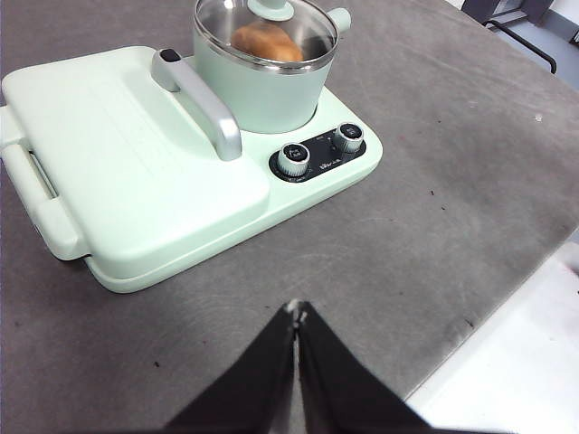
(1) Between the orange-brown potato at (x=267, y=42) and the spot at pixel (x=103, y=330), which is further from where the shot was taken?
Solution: the orange-brown potato at (x=267, y=42)
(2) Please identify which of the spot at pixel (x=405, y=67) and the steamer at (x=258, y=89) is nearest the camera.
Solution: the steamer at (x=258, y=89)
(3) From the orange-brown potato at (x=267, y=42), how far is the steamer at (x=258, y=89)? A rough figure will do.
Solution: 7 cm
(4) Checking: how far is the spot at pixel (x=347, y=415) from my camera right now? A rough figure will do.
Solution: 7 cm
